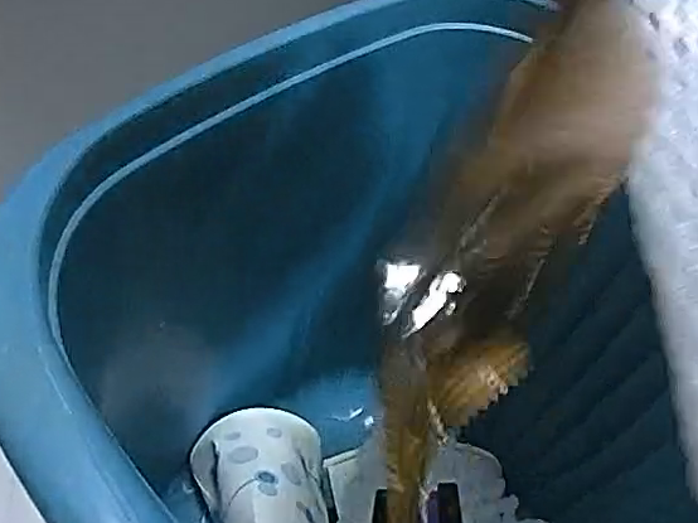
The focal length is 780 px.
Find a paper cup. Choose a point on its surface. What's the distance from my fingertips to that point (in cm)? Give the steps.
Where the fingertips would meet: at (418, 516), depth: about 13.1 cm
Paper cup: at (256, 463), depth: about 25.5 cm
Forward = object depth - fingertip depth = 25.5 - 13.1 = 12.4 cm
Right of the fingertips: about -5.5 cm
Down from the fingertips: about 1.6 cm
Total distance = sqrt(forward^2 + right^2 + down^2) = sqrt(12.4^2 + (-5.5)^2 + 1.6^2) = 13.7 cm
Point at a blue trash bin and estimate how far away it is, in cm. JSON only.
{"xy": [179, 269], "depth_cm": 20.1}
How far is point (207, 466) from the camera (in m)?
0.267
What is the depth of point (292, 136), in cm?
20.3
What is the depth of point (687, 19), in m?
0.143
